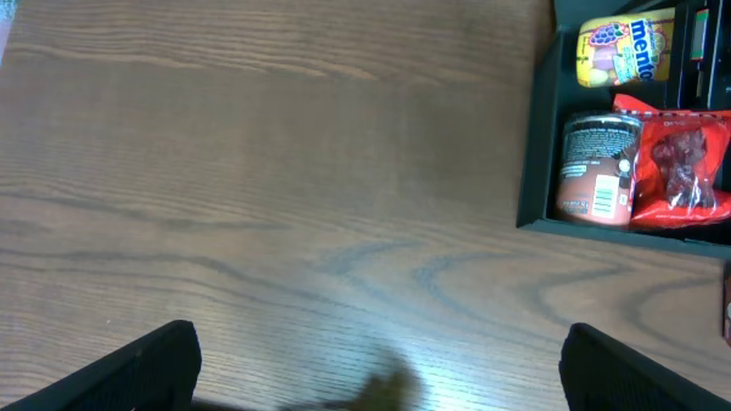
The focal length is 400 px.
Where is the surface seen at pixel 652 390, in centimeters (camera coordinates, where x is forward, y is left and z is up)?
(6.3, -4.7, -3.0)

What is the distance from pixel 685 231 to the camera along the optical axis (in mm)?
368

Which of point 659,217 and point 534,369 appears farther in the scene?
point 534,369

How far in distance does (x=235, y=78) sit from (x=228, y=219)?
0.173 m

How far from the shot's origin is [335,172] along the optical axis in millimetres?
448

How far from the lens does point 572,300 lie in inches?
15.47

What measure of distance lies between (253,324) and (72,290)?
22.9cm

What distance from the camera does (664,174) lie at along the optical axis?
0.361 meters

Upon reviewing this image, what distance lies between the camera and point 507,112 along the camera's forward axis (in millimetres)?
431

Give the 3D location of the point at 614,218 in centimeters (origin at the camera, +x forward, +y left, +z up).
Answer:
(33.4, -21.6, -1.1)

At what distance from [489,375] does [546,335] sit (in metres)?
0.070

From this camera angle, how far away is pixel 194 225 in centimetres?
46.3

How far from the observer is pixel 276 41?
1.585 ft

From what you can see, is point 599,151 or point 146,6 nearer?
point 599,151

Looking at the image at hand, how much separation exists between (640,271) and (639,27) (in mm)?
234

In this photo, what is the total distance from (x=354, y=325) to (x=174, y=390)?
0.345 meters

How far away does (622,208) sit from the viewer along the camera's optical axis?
0.335m

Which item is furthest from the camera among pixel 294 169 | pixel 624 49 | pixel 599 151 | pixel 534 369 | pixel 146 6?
pixel 146 6

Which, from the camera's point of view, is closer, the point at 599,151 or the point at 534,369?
the point at 599,151

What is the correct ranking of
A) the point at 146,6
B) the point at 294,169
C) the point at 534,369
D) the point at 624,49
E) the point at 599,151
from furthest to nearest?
the point at 146,6 > the point at 294,169 > the point at 534,369 > the point at 599,151 > the point at 624,49

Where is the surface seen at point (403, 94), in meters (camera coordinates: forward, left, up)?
(0.451, -0.043, 0.128)

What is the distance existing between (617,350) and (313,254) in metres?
0.379

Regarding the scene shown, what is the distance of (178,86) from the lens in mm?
493
